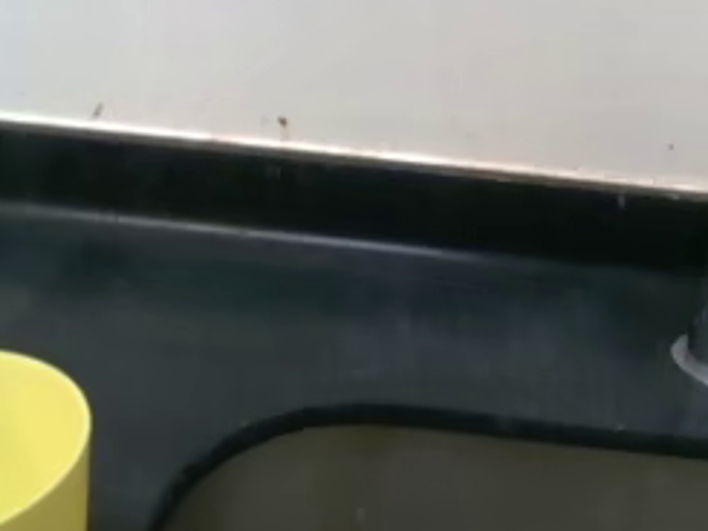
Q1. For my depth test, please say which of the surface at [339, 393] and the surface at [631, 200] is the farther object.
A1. The surface at [631, 200] lies farther out.

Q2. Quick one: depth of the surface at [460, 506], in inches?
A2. 13.5 inches.

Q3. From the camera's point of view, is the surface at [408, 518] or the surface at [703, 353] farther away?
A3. The more distant is the surface at [703, 353].

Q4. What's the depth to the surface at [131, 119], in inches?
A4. Roughly 19.7 inches.

